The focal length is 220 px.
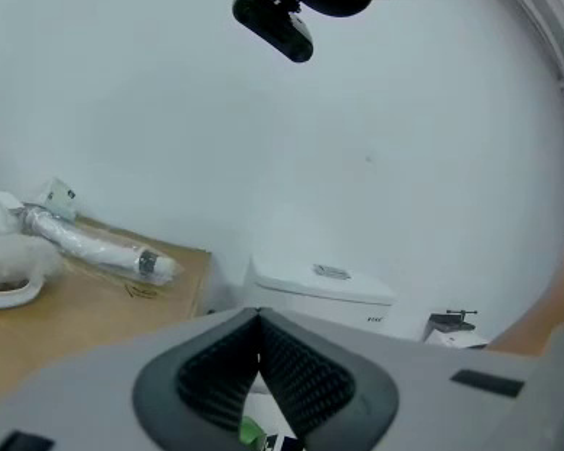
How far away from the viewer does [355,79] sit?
577 mm

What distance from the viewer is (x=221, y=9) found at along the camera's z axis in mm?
445

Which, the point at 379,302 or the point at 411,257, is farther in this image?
the point at 411,257

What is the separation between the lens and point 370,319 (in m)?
0.498

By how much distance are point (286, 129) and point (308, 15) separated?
392mm

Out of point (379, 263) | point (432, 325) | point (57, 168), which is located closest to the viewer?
point (57, 168)

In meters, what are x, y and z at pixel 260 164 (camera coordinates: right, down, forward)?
(-0.057, -0.164, 0.569)

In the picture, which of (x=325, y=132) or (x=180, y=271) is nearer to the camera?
(x=180, y=271)

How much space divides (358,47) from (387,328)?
1006 mm

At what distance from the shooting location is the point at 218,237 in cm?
58.4

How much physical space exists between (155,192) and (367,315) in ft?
2.019

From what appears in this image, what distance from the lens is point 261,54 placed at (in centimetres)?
50.4

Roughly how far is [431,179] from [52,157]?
1.244 metres

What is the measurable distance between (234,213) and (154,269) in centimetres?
26.4

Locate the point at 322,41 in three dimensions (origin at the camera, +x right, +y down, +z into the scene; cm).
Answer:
(14.0, -54.9, 53.0)

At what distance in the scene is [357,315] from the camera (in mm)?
484

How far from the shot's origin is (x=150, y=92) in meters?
0.460

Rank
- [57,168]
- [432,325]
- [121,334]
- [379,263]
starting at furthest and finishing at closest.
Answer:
[432,325]
[379,263]
[57,168]
[121,334]

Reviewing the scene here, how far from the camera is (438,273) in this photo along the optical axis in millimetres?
808

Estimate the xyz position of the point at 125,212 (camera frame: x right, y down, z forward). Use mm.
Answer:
(-430, -29, 511)

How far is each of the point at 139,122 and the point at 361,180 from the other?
0.661 metres

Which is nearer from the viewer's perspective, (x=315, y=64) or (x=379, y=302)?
(x=379, y=302)

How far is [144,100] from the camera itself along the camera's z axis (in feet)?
1.514
